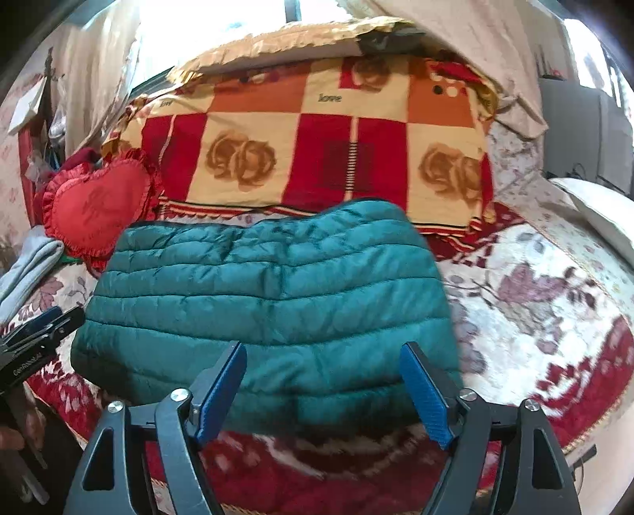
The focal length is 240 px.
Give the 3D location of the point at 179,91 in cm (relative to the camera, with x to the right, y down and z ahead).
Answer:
(-43.5, -58.9, 49.6)

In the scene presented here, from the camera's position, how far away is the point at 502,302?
315 mm

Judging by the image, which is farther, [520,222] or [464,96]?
[464,96]

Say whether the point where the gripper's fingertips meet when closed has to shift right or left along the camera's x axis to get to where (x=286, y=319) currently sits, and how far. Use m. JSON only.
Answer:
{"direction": "left", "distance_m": 0.029}

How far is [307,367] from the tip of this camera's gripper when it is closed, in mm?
58

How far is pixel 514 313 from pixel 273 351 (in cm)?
35.2

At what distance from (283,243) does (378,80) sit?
0.546 metres

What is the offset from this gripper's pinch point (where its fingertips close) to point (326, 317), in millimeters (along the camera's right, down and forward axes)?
(5, -7, 70)

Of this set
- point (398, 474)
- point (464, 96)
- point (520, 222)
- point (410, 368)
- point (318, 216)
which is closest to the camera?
point (410, 368)

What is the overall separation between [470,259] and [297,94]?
567 mm

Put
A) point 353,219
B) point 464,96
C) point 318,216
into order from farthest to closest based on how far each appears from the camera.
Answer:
point 464,96
point 318,216
point 353,219

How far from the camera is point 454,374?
15.2cm

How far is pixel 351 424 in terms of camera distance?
158mm

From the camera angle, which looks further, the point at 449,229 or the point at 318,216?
the point at 449,229

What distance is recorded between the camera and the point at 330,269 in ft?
0.761

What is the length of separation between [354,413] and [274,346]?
0.083m

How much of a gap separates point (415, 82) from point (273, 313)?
67.1cm

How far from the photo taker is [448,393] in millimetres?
71

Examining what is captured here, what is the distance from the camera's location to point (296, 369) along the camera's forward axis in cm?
17.7

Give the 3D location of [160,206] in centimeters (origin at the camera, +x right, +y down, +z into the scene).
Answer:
(-45.6, -21.3, 57.4)

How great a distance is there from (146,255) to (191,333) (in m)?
0.170

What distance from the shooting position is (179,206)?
55.7 centimetres

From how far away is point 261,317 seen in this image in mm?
203

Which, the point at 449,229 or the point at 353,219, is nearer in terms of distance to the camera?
the point at 353,219

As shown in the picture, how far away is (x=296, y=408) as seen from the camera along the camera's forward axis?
164 millimetres

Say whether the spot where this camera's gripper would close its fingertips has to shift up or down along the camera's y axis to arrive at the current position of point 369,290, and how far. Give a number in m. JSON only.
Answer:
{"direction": "up", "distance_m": 0.028}

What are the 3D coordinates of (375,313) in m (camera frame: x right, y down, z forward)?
(0.044, 0.026, 0.191)
